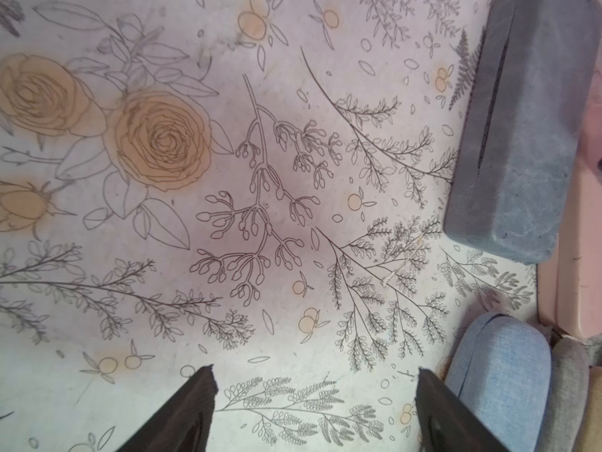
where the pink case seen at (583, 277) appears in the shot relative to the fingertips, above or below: Above.
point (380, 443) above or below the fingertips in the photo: Below.
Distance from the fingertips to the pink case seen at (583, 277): 21.3 cm.
